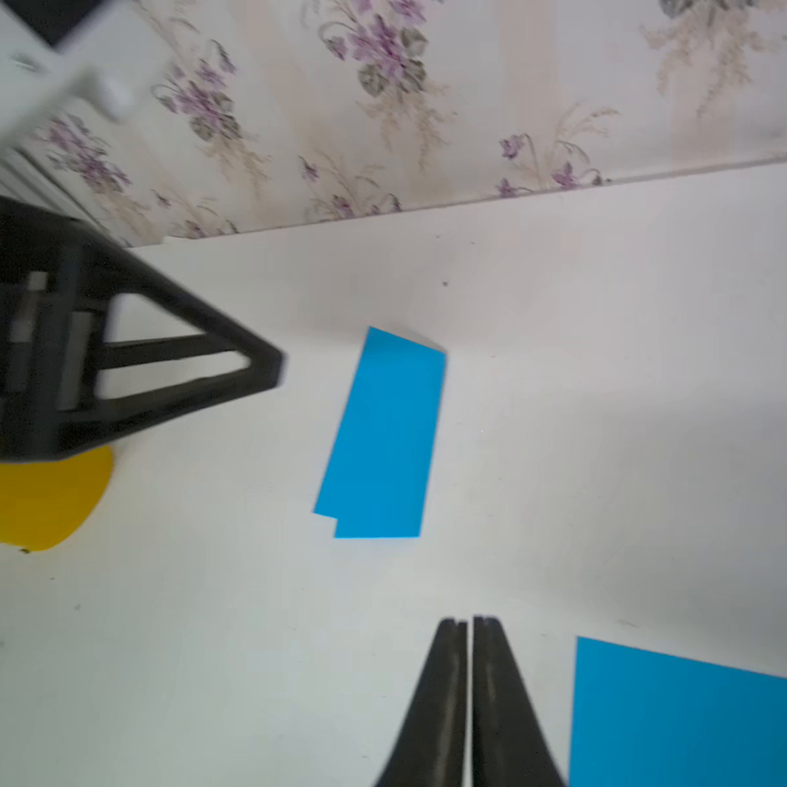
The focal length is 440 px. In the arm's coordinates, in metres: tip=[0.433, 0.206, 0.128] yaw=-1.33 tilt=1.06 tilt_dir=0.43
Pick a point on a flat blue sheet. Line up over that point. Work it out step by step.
Flat blue sheet: pixel (733, 723)
Spot straight below the gripper: (550, 668)
Error right in the picture ≈ 0.070 m
Error up in the picture ≈ -0.017 m
Picture right, in the arm's axes = (cos(yaw), sin(yaw)) = (cos(-1.33), sin(-1.33)) = (0.238, -0.971)
Picture up, in the arm's axes = (-sin(yaw), cos(yaw)) = (0.971, 0.238)
Move = error right * picture right + error up * picture up = 0.070 * (0.238, -0.971) + (-0.017) * (0.971, 0.238) = (0.000, -0.072) m
Target = tip + move = (0.433, 0.206) + (0.000, -0.072) = (0.433, 0.134) m
Length of the move = sqrt(0.000^2 + (-0.072)^2) = 0.072 m
Lined up before the move (within 0.02 m)? 0.072 >= 0.02, so no
